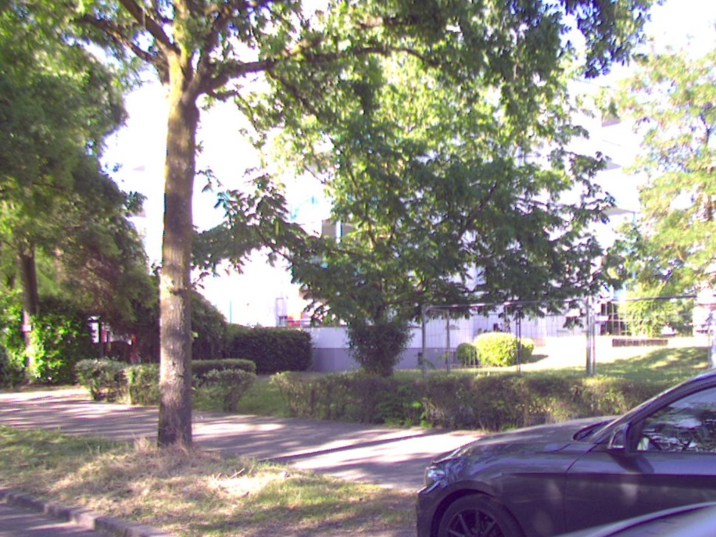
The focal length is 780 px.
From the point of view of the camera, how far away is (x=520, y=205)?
1751 cm

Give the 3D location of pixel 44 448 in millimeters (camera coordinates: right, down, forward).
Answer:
(-4677, 2640, 11974)

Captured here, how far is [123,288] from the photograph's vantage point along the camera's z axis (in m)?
24.9

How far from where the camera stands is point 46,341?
25.1 m

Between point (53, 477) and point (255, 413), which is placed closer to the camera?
point (53, 477)

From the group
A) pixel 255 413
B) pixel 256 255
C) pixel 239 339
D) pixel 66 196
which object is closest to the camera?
pixel 255 413

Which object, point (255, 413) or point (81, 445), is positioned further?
point (255, 413)

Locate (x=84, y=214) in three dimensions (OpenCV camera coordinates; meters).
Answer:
(-8.45, -1.58, 25.47)

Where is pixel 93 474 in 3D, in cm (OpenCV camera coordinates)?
(-288, 221, 868)

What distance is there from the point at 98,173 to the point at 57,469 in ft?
44.1

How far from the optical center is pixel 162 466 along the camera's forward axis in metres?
8.62

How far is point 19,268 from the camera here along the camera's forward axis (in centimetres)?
3034

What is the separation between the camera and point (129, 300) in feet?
84.0

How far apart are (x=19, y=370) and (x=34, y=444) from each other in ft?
45.6

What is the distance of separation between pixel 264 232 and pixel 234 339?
1303 centimetres

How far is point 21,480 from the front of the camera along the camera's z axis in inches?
361

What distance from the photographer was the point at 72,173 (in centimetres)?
1870

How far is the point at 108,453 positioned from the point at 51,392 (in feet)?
50.4

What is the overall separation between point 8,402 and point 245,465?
15968 mm

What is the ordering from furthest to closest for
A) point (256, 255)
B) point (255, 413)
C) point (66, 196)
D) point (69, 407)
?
1. point (66, 196)
2. point (69, 407)
3. point (256, 255)
4. point (255, 413)

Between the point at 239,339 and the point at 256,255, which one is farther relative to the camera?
the point at 239,339

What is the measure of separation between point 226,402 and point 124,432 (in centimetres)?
312

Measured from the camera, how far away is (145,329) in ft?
87.7
